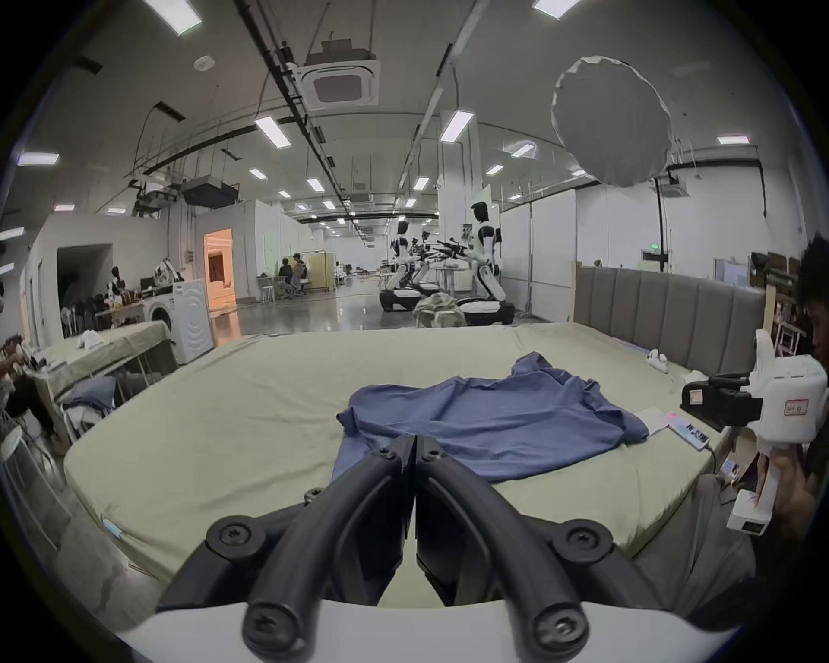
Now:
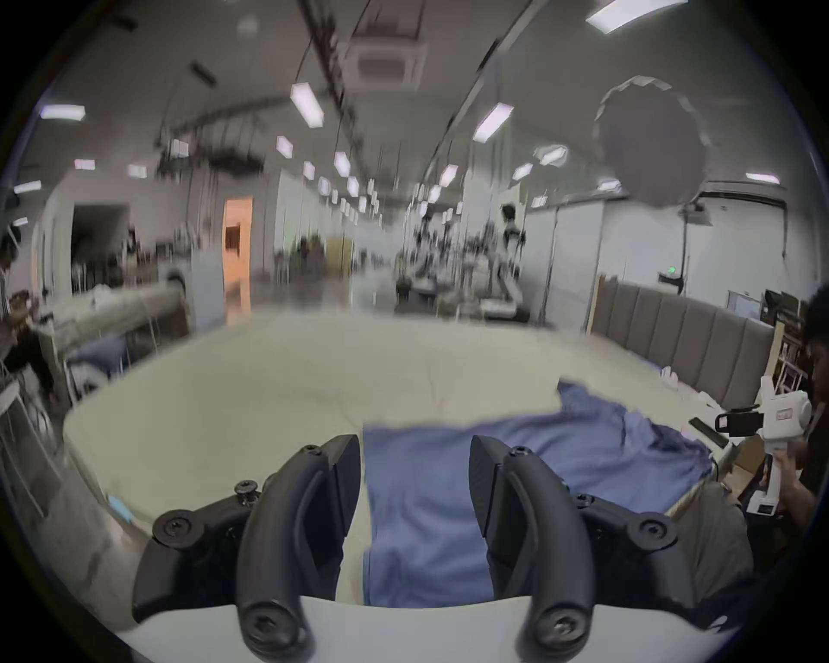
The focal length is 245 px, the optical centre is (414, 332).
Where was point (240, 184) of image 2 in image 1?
[217, 214]
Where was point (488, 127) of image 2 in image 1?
[453, 131]
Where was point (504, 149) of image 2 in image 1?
[472, 151]
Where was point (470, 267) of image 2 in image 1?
[451, 271]
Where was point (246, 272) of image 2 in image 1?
[232, 298]
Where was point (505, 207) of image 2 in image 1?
[476, 207]
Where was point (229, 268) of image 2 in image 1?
[214, 296]
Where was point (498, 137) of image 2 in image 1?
[464, 140]
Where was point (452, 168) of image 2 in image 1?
[424, 176]
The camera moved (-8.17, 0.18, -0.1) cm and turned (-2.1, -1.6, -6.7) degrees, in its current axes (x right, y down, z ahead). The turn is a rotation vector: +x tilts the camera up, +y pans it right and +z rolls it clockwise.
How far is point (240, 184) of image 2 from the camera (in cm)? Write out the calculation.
Match in image 1: (217, 214)
Lens distortion: too large to triangulate
Depth by eye ~ 526.7 cm
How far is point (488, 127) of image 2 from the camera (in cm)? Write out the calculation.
Match in image 1: (453, 131)
Lens distortion: too large to triangulate
Depth by eye ~ 339.6 cm
